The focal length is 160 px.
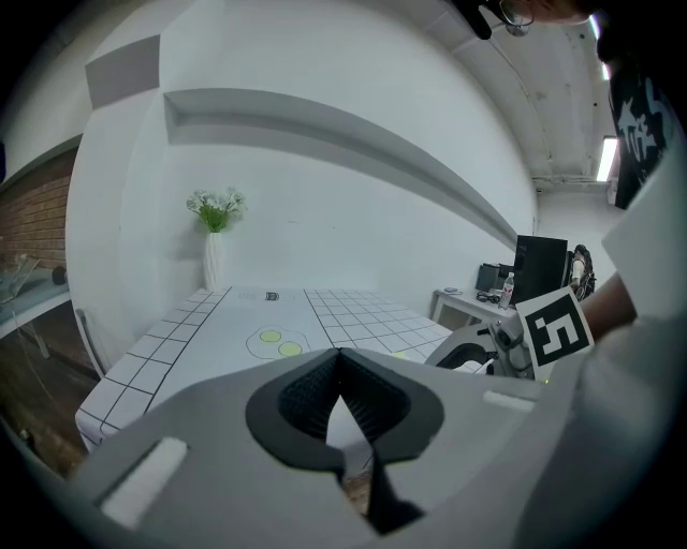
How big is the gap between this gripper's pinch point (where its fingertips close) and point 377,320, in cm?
40.8

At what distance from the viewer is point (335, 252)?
2.367 ft

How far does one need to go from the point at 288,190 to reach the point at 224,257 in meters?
0.365

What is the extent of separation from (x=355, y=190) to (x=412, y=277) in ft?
1.974

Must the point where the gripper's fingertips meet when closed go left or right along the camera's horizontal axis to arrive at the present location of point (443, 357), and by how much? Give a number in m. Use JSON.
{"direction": "right", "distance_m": 0.121}

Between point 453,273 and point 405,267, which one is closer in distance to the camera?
point 405,267

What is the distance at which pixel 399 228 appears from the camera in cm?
82.8

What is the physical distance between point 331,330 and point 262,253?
420 mm

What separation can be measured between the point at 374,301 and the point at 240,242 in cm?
58.5

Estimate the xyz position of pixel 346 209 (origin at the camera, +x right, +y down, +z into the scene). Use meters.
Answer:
(0.021, -0.278, 0.696)

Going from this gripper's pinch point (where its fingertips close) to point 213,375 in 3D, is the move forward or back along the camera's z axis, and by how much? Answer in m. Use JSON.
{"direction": "forward", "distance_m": 0.077}

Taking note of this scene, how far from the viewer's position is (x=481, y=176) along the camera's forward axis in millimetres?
861

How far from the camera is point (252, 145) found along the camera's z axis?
492mm

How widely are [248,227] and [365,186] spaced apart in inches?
21.45

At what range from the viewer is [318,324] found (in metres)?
0.417

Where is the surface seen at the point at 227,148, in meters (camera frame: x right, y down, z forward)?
(-0.443, -0.478, 0.457)

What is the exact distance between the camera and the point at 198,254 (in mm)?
503

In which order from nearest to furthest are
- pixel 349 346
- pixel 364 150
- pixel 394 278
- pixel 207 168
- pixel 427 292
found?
pixel 349 346, pixel 207 168, pixel 364 150, pixel 394 278, pixel 427 292

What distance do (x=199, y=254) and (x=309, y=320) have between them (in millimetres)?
506

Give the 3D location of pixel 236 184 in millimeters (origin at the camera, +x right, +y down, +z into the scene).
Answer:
(-398, -331, 510)

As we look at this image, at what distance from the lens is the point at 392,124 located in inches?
20.96

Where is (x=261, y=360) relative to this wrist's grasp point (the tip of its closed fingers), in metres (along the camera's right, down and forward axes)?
(-0.151, 0.106, 0.141)

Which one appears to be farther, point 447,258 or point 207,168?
point 447,258

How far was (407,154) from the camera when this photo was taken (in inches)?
26.64

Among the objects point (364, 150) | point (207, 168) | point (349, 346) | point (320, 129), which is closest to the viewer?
point (349, 346)

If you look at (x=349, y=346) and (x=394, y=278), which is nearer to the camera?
(x=349, y=346)

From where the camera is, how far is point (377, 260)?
81.3cm
